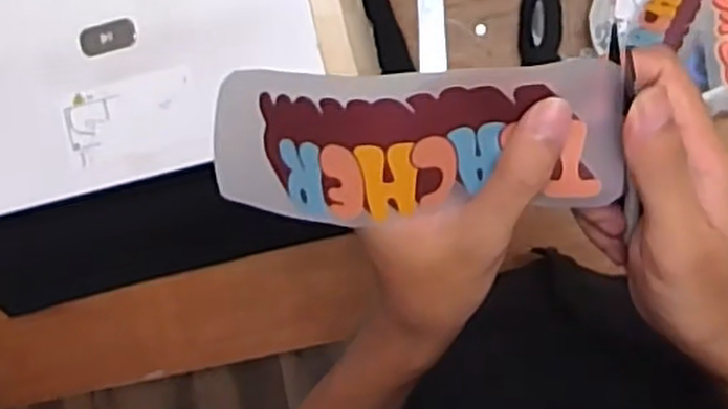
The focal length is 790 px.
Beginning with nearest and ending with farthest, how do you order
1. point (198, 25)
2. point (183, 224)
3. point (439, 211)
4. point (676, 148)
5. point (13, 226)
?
point (676, 148) → point (439, 211) → point (198, 25) → point (13, 226) → point (183, 224)

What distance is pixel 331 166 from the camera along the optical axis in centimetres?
30.5

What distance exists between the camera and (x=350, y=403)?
377mm

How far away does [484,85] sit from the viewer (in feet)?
0.928

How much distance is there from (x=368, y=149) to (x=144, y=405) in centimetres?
150.1

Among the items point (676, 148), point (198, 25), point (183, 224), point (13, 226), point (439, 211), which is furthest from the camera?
point (183, 224)

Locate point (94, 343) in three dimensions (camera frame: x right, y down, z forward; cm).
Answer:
(-28.4, 14.7, 85.1)

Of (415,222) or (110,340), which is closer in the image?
(415,222)

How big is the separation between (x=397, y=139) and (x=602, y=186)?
8.1 cm

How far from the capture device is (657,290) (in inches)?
11.65

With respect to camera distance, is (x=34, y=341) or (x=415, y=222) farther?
(x=34, y=341)

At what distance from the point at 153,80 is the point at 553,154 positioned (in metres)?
0.456

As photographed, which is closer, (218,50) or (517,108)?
(517,108)

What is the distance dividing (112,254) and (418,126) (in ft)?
2.147

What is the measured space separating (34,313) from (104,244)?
0.101 m

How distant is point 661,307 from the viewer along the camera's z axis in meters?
0.300

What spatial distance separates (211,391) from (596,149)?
1.467 m

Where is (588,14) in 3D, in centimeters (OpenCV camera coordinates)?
(21.4, -18.2, 73.7)

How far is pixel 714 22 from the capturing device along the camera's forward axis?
0.698 m

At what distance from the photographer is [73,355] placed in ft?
2.803

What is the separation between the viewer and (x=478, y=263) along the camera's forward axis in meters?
0.300

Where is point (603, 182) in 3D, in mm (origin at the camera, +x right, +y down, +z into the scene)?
(91, -8, 295)

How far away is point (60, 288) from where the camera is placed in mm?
848
